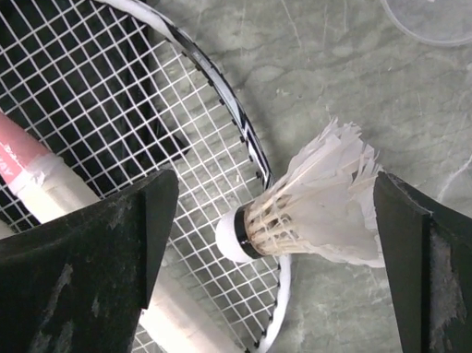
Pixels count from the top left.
Q: To line the gripper up with the shuttlecock at (311, 217) along the image's horizontal axis, should it move left or right?
A: Right
Q: With the gripper not moving, is it right or left that the white-framed racket at (78, 60) must go in the image to align with it?
A: Right
Q: To get the white-framed racket at (78, 60) onto the shuttlecock at (311, 217), is the required image direction down or up?
A: Down
